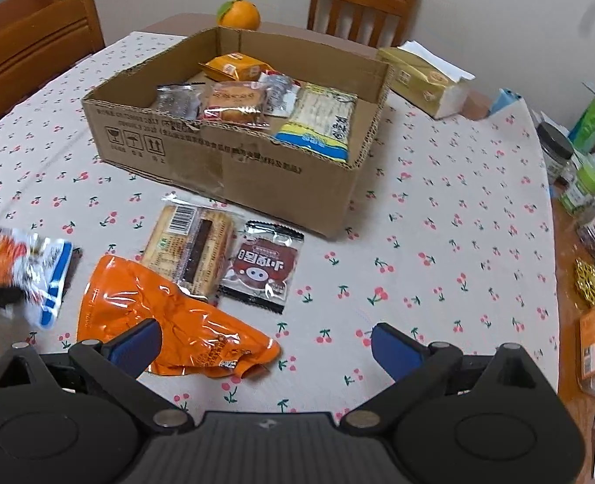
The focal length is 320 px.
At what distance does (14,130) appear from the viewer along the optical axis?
30.4 cm

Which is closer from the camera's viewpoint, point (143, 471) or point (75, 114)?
point (143, 471)

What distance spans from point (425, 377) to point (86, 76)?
577mm

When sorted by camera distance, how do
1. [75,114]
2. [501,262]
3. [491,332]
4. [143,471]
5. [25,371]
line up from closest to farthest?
[143,471] < [25,371] < [491,332] < [501,262] < [75,114]

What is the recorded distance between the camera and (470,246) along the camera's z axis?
29.0cm

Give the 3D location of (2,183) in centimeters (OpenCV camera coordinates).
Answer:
(-33.2, -7.0, 25.1)

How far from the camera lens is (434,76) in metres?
0.395

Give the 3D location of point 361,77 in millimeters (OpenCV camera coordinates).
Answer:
(86, -211, 378)

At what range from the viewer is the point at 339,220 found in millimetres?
244

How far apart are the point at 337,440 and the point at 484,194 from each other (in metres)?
0.378

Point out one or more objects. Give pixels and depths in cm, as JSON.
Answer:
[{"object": "orange wrapper", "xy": [174, 320], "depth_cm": 18.3}]

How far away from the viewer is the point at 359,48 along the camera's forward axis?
0.565 meters

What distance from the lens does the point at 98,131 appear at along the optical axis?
24.9cm

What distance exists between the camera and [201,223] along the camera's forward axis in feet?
0.768

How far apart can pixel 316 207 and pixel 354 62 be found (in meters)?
0.246

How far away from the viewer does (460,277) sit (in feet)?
0.875

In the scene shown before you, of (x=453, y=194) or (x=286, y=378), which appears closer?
(x=286, y=378)

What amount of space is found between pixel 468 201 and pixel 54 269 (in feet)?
1.344
